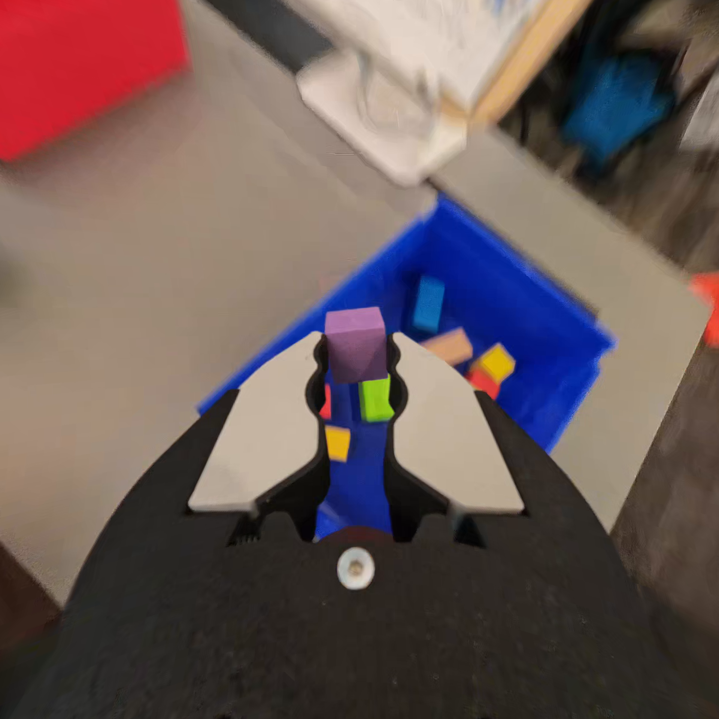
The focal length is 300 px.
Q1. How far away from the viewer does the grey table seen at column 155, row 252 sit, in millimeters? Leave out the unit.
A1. 333

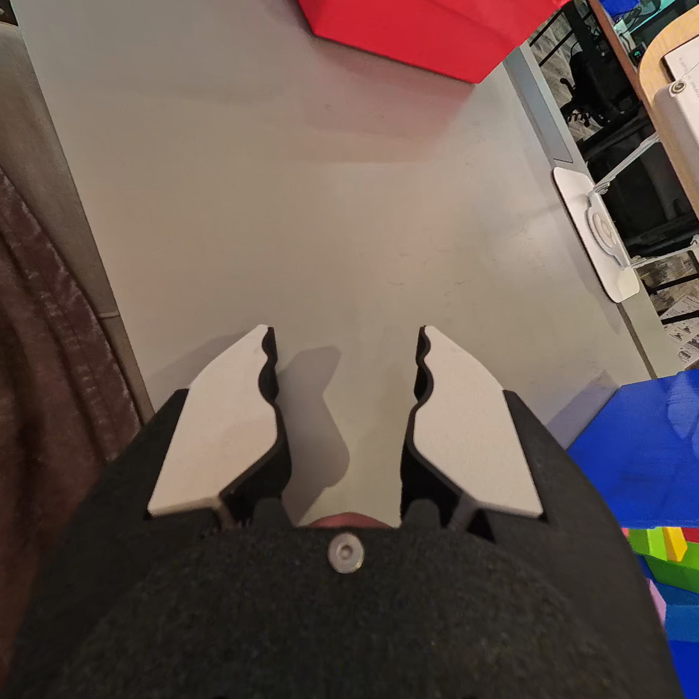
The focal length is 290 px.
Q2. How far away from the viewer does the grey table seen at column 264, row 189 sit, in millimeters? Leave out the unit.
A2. 178

